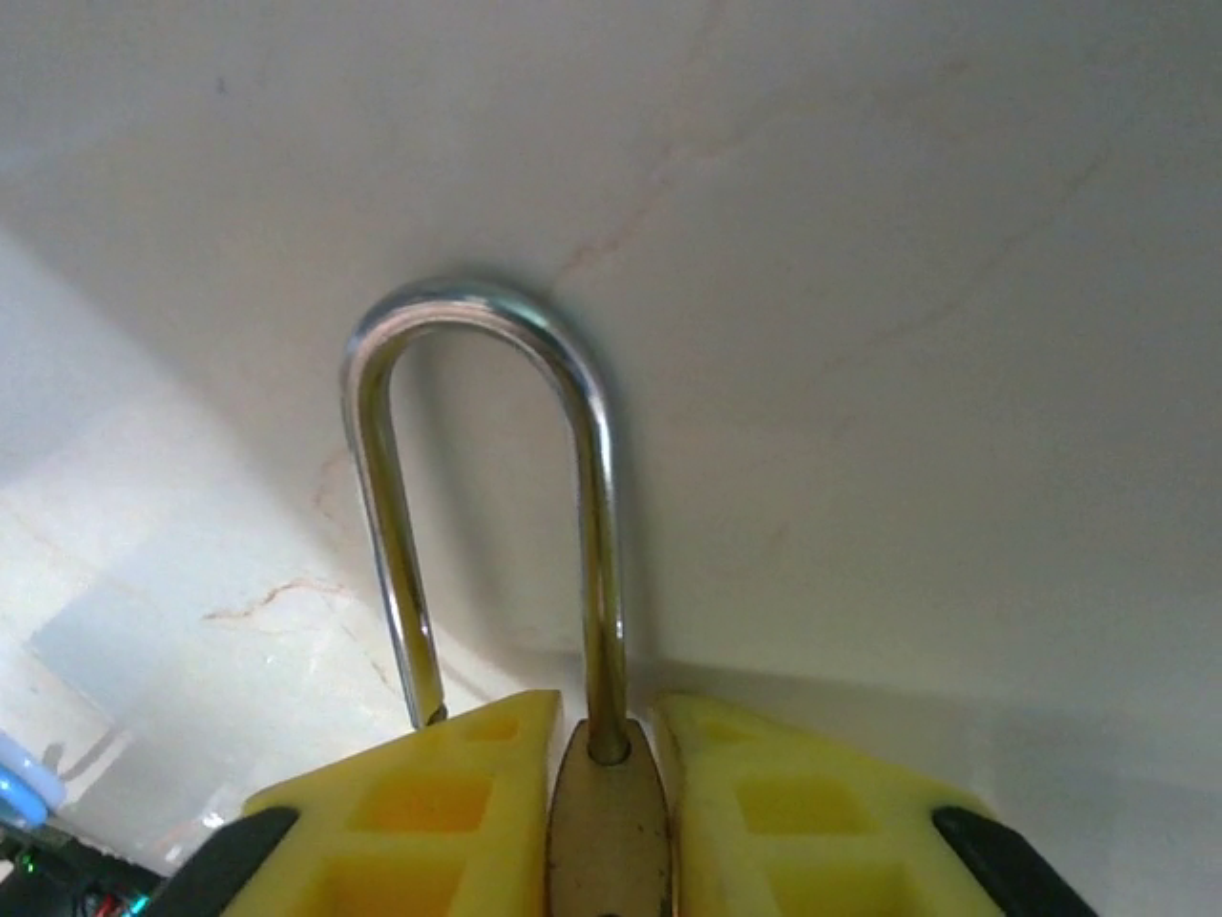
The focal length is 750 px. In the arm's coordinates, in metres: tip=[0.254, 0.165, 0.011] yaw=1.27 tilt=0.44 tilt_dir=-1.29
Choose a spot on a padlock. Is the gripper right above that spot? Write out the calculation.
Padlock: at (611, 841)
Spot straight below the gripper: (623, 714)
Error right in the image ~ 0.007 m
Error up in the image ~ 0.009 m (as if seen from straight overhead; perspective puts the point's pixel below the landing spot)
Image right, in the arm's axes = (cos(yaw), sin(yaw)) = (cos(1.27), sin(1.27)) = (0.296, 0.955)
Image up, in the arm's axes = (-sin(yaw), cos(yaw)) = (-0.955, 0.296)
Move = error right * image right + error up * image up = 0.007 * (0.296, 0.955) + 0.009 * (-0.955, 0.296) = (-0.007, 0.009) m
New position = tip + move = (0.254, 0.165) + (-0.007, 0.009) = (0.247, 0.174) m
Length of the move = sqrt((-0.007)**2 + 0.009**2) = 0.011 m
Lined up (within 0.02 m)? 0.011 < 0.02, so yes
